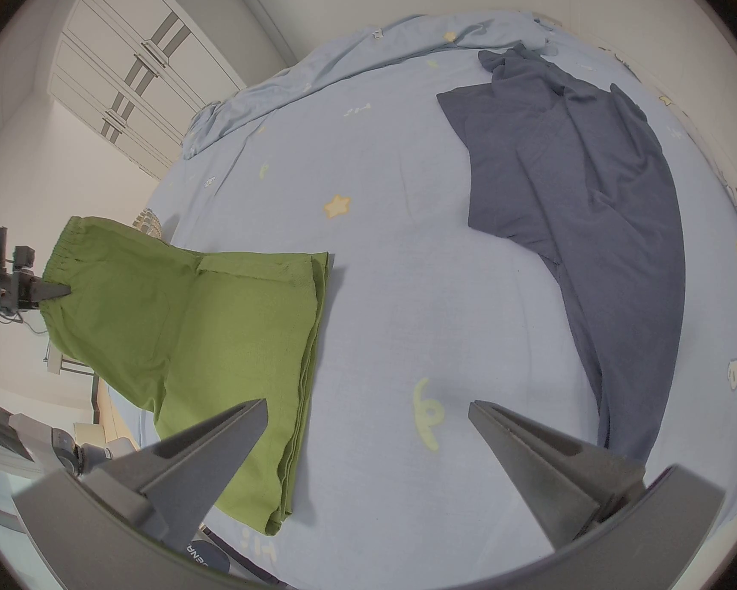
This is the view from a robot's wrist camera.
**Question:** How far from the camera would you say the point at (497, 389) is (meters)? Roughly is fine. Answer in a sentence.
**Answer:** Along the camera's viewing axis, the point at (497, 389) is 0.13 meters out.

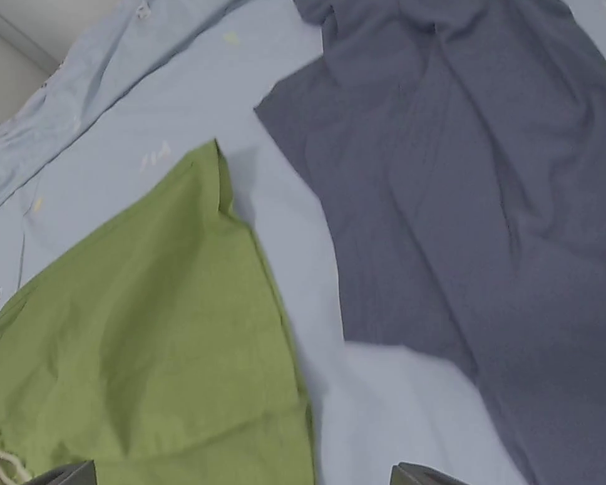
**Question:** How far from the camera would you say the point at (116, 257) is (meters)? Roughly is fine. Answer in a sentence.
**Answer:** Along the camera's viewing axis, the point at (116, 257) is 0.30 meters out.

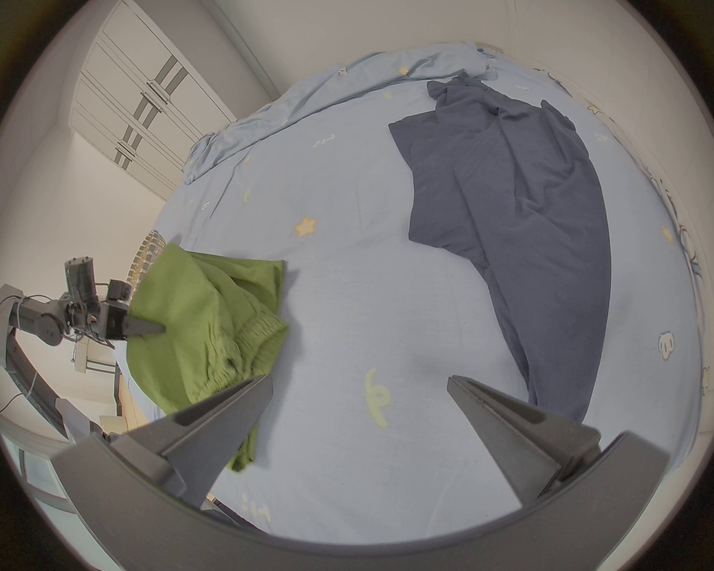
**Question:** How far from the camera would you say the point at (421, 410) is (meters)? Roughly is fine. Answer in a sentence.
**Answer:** Along the camera's viewing axis, the point at (421, 410) is 0.14 meters out.

